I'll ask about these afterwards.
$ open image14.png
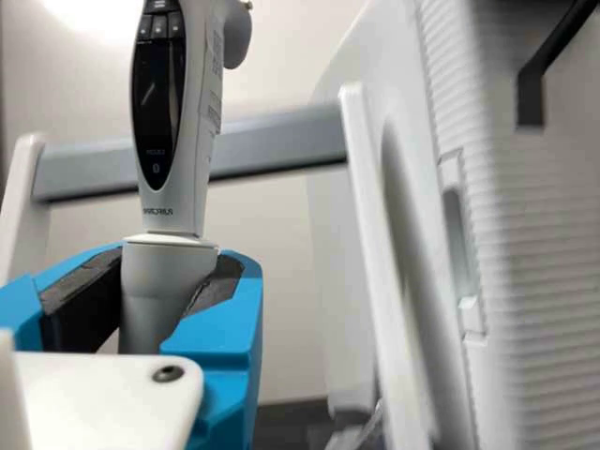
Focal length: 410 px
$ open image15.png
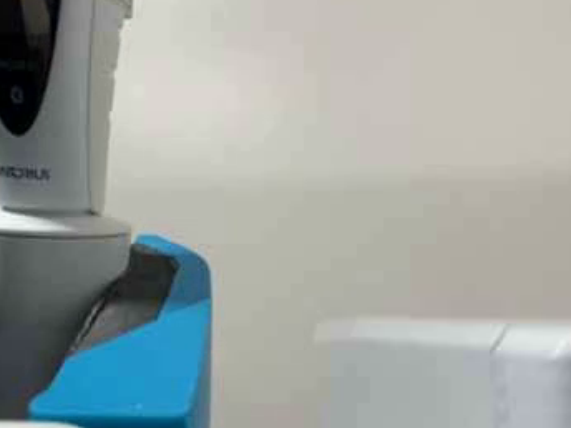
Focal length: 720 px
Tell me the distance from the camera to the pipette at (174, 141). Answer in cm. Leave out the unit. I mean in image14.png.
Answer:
11.0
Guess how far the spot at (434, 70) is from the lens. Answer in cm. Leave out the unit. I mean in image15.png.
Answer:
61.8
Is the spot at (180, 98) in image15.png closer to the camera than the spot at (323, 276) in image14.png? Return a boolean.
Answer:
False
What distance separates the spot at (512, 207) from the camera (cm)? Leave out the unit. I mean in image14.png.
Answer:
23.3
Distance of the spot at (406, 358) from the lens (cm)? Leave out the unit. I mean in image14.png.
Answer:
24.8
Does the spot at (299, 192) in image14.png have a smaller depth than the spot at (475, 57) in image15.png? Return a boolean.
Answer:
False
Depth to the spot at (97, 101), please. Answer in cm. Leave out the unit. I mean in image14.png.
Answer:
106.7
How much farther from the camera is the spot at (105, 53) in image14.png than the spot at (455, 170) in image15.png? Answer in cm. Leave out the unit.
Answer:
46.7
